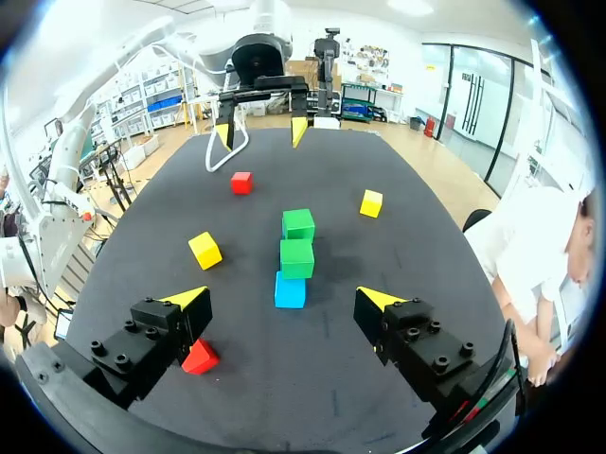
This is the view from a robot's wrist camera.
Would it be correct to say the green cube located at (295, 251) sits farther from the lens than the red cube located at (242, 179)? No.
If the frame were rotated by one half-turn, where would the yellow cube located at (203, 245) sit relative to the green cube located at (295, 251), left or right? Right.
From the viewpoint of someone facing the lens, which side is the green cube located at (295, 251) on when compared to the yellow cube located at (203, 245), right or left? Left.
